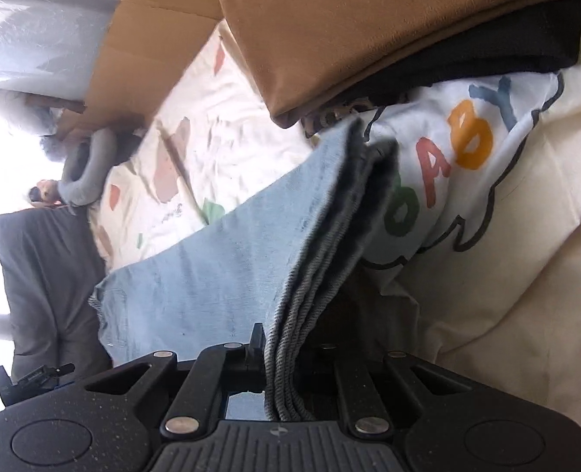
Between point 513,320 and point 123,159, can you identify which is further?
point 123,159

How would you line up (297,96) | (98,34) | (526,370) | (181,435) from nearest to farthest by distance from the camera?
(181,435) < (526,370) < (297,96) < (98,34)

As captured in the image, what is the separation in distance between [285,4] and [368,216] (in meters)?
0.177

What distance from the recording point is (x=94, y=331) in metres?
0.932

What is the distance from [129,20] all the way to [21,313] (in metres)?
0.998

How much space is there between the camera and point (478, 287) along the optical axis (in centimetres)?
15.3

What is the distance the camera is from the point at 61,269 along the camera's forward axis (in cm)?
91.2

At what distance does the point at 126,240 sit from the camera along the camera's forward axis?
2.612 feet

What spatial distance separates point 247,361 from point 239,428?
43 mm

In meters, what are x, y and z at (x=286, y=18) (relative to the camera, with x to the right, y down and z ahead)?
(-0.002, -0.154, 0.190)

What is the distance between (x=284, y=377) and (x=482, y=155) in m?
0.154

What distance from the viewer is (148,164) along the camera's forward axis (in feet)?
2.379

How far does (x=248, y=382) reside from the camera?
0.092 meters

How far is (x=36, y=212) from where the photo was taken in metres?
0.913

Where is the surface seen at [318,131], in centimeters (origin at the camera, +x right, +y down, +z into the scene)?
(2.2, -8.5, 25.1)

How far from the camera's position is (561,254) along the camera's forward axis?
119 millimetres

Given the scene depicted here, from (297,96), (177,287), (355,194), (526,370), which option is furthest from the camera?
(177,287)

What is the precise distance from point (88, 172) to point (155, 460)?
1.057m

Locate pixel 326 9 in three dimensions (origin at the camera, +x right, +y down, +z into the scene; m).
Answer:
(0.023, -0.145, 0.168)

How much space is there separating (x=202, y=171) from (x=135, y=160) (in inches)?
19.81

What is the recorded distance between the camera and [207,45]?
0.544m

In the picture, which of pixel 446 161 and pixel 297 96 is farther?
pixel 297 96

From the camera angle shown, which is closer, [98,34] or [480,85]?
[480,85]
